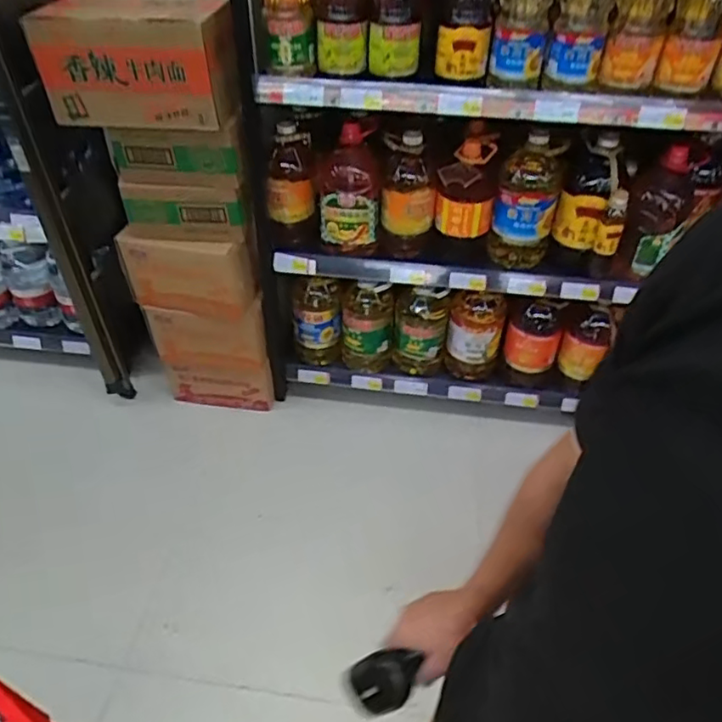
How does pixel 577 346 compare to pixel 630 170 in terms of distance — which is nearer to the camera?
pixel 630 170

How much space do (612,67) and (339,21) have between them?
1.710 ft

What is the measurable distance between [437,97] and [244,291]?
2.315ft

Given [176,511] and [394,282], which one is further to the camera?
[176,511]

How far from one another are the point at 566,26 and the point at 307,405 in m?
1.274

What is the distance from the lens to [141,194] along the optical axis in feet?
4.610

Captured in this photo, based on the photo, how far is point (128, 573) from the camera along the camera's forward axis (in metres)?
2.032

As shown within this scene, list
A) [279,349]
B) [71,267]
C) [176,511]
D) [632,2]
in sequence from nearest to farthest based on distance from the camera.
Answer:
[632,2]
[71,267]
[279,349]
[176,511]

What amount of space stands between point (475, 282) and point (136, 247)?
2.783 feet

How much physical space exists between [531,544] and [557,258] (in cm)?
104.5

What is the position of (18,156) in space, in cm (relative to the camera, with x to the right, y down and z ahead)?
(-71.0, -42.3, 123.8)

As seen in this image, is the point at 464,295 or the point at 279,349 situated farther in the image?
the point at 279,349

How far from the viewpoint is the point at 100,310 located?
160.7 cm

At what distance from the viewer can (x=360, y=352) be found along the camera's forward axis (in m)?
1.732

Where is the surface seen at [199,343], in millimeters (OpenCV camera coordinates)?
(-467, -50, 1724)

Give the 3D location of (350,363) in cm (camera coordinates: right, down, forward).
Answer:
(-3.2, 0.9, 178.4)

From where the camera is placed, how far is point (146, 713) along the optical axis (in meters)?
1.214

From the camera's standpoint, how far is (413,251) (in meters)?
1.519

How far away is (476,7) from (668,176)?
1.788ft

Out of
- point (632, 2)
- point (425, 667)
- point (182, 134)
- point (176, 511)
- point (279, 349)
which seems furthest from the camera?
point (176, 511)

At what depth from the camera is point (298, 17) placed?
1.175 metres

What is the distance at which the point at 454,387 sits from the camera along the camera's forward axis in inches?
67.79

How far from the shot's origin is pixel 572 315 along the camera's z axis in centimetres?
156.2
